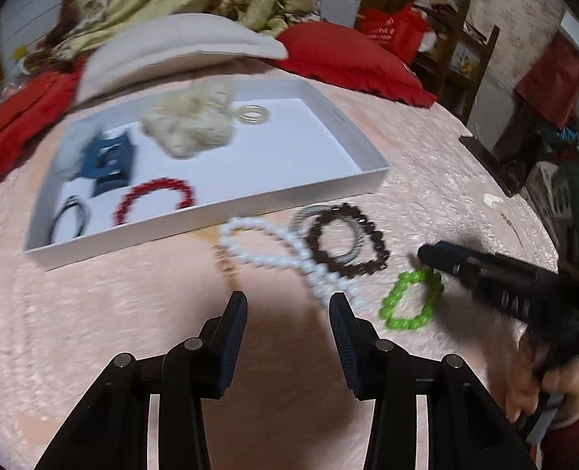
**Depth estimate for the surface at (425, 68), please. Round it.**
Around 79 centimetres.

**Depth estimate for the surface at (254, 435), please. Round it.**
Around 11 centimetres.

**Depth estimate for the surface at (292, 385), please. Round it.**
Around 13 centimetres.

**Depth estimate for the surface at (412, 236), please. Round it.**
Around 21 centimetres.

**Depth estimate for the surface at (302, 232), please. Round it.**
Around 19 centimetres.

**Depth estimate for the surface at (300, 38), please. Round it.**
Around 39 centimetres.

